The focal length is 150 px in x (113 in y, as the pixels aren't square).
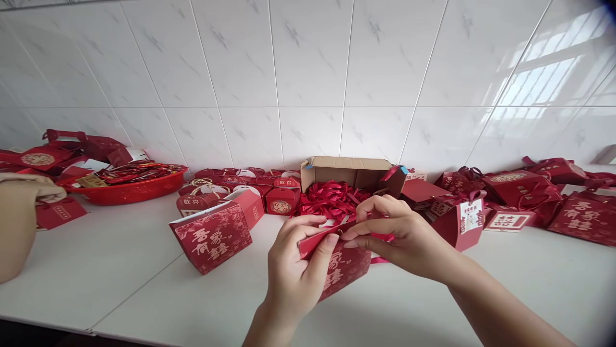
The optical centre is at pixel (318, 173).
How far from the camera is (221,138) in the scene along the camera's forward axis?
0.696 m

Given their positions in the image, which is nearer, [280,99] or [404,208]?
[404,208]

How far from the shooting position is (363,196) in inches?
23.31

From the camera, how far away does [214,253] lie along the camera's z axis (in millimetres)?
309

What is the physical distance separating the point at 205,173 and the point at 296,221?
27.64 inches

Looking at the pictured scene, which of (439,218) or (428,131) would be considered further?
(428,131)

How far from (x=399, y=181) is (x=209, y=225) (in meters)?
0.582

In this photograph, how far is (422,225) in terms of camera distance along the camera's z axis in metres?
0.144

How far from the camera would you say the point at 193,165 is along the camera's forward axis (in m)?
0.790

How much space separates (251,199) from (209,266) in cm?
20.0

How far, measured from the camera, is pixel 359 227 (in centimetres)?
16.7

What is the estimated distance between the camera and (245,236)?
14.31 inches

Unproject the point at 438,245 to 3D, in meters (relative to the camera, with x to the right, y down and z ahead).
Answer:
(0.108, 0.086, 0.137)

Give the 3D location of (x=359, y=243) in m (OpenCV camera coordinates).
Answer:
(0.047, 0.105, 0.172)

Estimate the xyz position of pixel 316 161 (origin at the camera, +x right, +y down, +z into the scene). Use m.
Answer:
(-0.004, -0.062, 0.573)

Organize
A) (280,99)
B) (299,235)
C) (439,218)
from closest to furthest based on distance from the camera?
(299,235)
(439,218)
(280,99)

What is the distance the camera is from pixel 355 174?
0.697 meters

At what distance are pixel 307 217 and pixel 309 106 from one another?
1.860ft

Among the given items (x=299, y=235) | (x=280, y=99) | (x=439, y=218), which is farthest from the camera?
(x=280, y=99)

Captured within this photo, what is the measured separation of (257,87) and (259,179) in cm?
45.4

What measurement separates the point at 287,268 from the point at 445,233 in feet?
1.325

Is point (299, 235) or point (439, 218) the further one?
point (439, 218)

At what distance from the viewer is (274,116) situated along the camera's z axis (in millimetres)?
612
